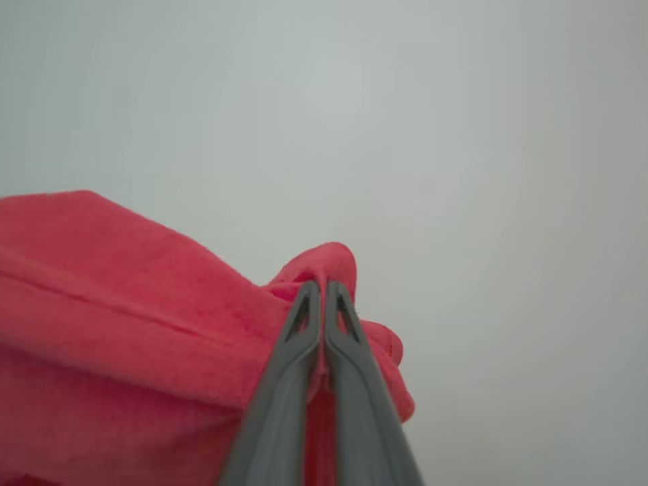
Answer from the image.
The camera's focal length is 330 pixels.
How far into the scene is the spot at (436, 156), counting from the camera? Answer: 20.7 inches.
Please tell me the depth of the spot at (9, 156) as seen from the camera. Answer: 23.4 inches.
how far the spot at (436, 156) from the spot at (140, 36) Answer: 20.8 inches.
